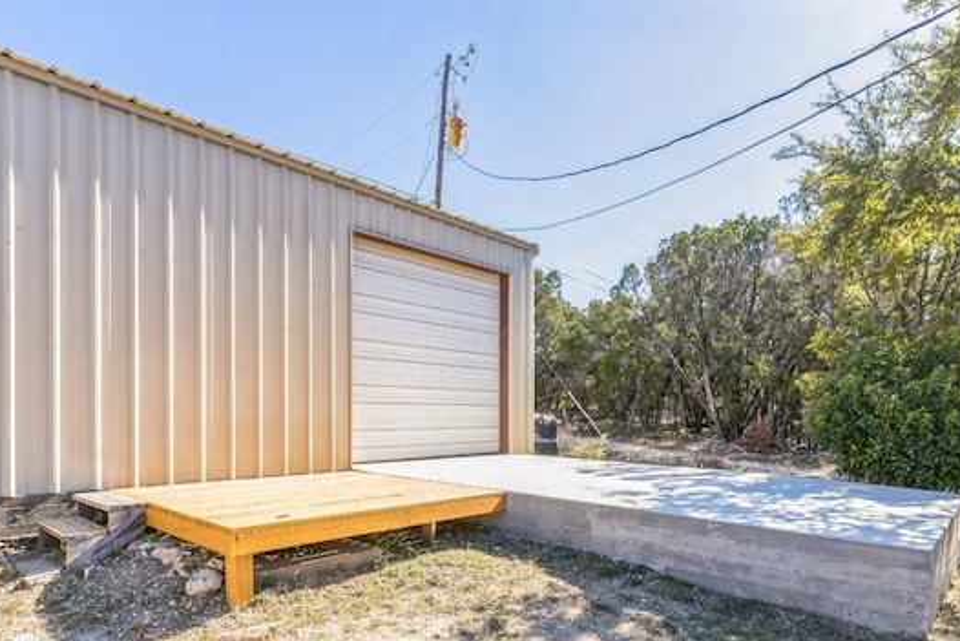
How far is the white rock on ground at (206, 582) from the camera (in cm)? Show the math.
Opposite edges: (185, 582), (222, 582)
True size ≈ 18.6 cm
Apparent size = 222 − 185 = 37 px
Focal length ≈ 580 px
Distance from the camera = focal length × true size ÷ apparent size = 580 × 18.6 ÷ 37 = 291.6 cm
